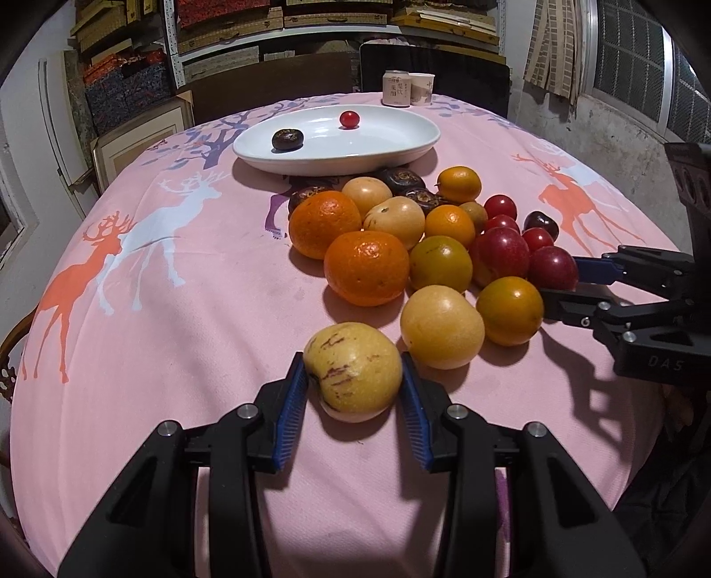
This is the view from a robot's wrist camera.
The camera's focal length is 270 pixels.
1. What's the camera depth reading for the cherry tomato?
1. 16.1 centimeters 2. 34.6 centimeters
2
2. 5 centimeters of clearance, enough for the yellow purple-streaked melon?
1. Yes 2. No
1
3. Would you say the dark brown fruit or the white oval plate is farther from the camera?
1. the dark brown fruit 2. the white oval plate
1
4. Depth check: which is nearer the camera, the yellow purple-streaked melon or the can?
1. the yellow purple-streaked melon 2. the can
1
